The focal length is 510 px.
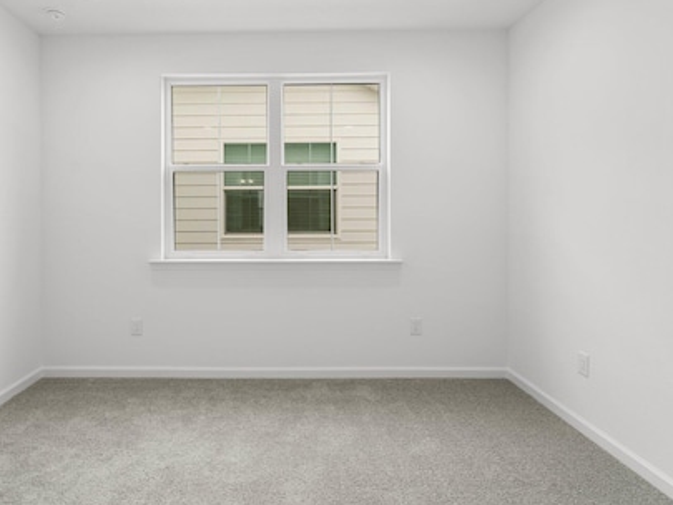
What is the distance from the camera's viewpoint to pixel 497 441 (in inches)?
116

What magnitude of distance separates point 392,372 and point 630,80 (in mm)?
2405

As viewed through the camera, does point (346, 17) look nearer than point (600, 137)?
No

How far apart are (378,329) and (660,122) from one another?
2.20 metres

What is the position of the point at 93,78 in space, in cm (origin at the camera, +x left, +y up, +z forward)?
(183, 130, 357)

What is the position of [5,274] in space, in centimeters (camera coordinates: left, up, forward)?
(219, -15, 317)

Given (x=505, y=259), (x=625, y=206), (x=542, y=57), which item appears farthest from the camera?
(x=505, y=259)

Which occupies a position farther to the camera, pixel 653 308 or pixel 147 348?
pixel 147 348

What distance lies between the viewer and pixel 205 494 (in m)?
2.27

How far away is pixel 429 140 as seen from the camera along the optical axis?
386 centimetres

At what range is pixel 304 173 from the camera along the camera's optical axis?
3948 millimetres

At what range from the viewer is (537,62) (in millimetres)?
3435

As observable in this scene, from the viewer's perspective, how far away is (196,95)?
150 inches

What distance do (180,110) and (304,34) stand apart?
1119mm

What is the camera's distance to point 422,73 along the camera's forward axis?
12.5ft

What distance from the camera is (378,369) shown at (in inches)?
155

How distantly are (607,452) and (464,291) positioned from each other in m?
1.39

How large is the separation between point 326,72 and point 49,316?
9.14ft

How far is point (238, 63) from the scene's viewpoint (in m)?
3.68

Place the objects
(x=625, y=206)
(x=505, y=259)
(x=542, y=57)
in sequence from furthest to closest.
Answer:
(x=505, y=259) > (x=542, y=57) > (x=625, y=206)

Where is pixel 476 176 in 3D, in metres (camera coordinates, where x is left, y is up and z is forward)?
(-1.02, 0.57, 3.91)

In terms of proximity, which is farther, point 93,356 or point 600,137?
point 93,356

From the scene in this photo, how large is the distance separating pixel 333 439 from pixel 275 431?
0.33 meters
